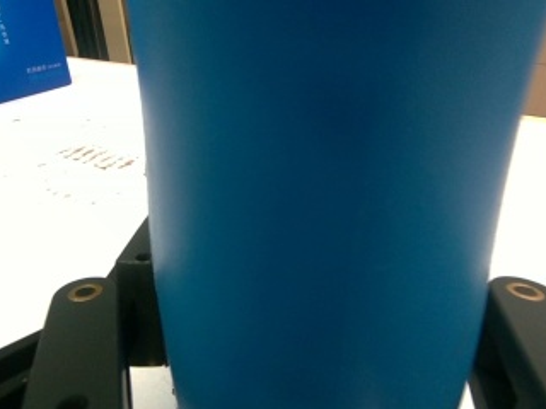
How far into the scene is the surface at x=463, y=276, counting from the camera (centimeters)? Estimated at 5.8 cm.
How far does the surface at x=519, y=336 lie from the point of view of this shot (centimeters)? Its depth is about 6.5 cm.
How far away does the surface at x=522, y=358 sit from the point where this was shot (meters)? Estimated at 0.061 m.
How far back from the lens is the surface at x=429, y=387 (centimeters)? The surface at x=429, y=387 sits about 6.3 cm away.
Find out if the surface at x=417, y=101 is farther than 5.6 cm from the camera no
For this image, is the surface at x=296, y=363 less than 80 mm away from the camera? yes
